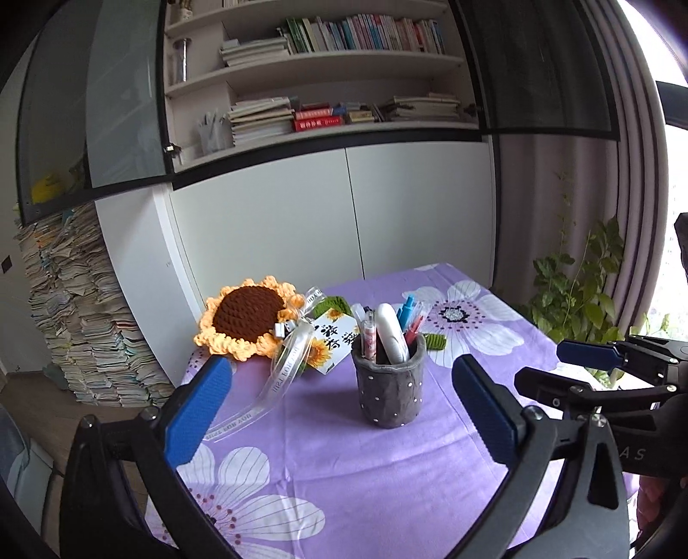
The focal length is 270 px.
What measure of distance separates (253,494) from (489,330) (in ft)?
1.306

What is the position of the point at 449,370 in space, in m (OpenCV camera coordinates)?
(0.140, 0.120, 0.320)

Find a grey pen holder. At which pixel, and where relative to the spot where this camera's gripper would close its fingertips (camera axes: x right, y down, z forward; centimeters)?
(389, 396), offset (4.2, 7.5, 10.2)

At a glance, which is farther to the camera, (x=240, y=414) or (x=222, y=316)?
(x=222, y=316)

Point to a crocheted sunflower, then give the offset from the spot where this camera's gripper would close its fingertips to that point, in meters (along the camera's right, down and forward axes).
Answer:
(245, 316), offset (-0.160, 0.022, 0.268)

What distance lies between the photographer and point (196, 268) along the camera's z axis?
27.83 inches

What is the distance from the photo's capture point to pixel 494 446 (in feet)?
0.222

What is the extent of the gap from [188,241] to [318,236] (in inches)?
15.39

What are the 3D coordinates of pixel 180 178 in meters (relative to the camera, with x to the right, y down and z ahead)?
(-0.477, -0.297, 0.614)

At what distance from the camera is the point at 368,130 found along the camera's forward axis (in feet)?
2.234

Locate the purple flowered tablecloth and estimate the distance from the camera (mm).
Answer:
[344,482], 204 mm

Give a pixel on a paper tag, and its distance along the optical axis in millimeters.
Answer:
(333, 344), 370 millimeters

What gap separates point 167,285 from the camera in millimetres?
640

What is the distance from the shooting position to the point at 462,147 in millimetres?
730

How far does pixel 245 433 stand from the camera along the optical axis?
0.267m

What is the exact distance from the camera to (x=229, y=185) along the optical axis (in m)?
0.638

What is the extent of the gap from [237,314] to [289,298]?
10.3 centimetres

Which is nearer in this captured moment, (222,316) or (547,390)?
(547,390)

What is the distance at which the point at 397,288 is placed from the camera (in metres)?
0.549

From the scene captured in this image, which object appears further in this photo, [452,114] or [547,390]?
[452,114]

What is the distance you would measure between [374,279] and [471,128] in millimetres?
654
